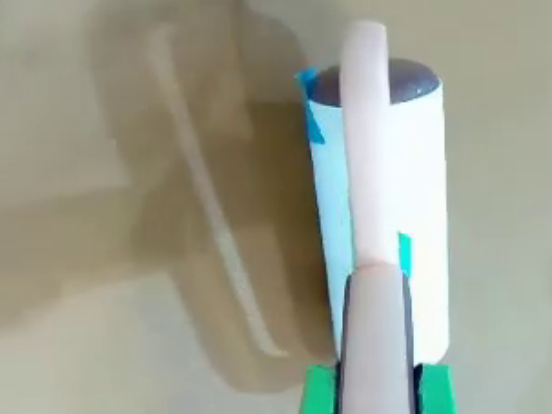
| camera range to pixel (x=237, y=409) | 8.7 inches |
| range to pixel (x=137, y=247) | 7.4 inches |
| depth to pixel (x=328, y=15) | 8.8 inches |
